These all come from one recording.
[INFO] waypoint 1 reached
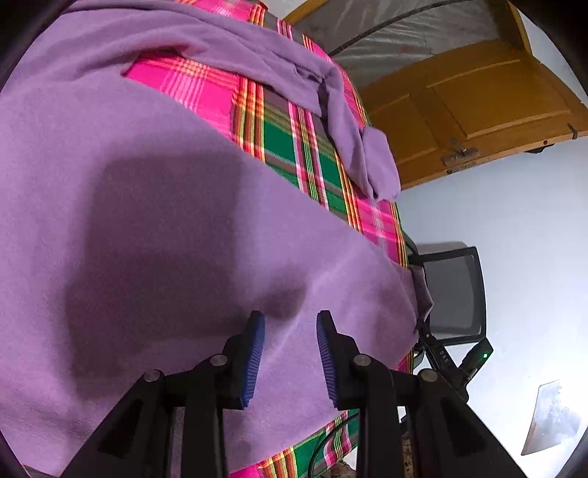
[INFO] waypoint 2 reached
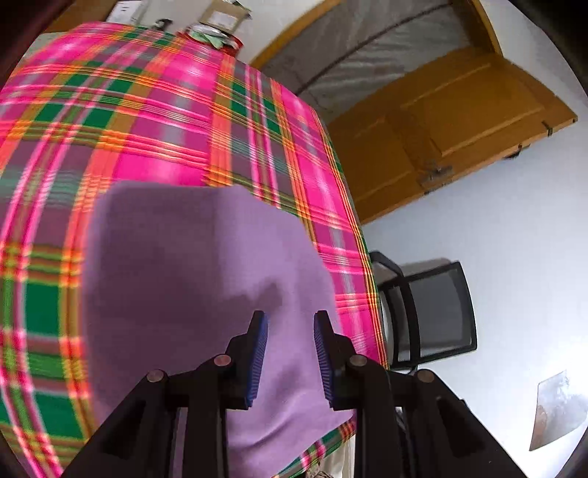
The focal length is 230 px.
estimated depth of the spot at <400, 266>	1119 millimeters
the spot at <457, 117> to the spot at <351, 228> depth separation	323 millimeters
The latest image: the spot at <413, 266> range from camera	1058 millimeters
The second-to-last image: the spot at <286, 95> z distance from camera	206 millimeters
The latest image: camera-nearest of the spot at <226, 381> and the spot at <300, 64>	the spot at <226, 381>
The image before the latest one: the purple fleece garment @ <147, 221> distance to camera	94 millimeters
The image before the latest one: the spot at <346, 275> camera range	194 millimeters
